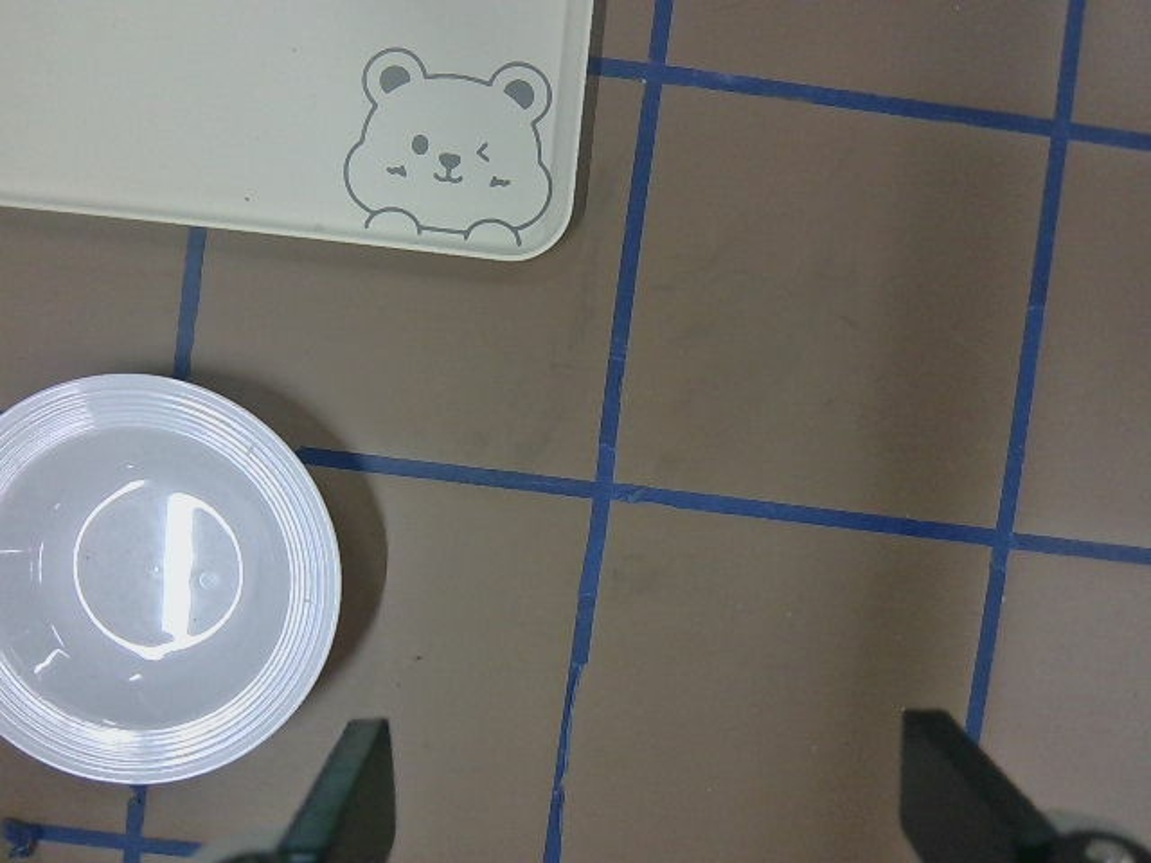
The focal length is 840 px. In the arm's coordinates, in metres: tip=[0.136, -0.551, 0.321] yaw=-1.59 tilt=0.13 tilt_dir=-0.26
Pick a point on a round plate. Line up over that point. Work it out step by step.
Round plate: at (169, 556)
Where the gripper would land: (586, 538)
Offset right in the picture ≈ -0.238 m
Offset up in the picture ≈ -0.005 m
Picture right, in the arm's axes = (cos(yaw), sin(yaw)) = (cos(-1.59), sin(-1.59)) = (-0.019, -1.000)
Picture up, in the arm's axes = (-sin(yaw), cos(yaw)) = (1.000, -0.019)
Move = offset right · picture right + offset up · picture up = -0.238 · (-0.019, -1.000) + (-0.005) · (1.000, -0.019) = (0.000, 0.238) m
Target = tip + move = (0.136, -0.551) + (0.000, 0.238) = (0.136, -0.313) m
Distance to move = √(0.000² + 0.238²) = 0.238 m
Lined up to begin with (within 0.02 m)? 0.238 ≥ 0.02, so no
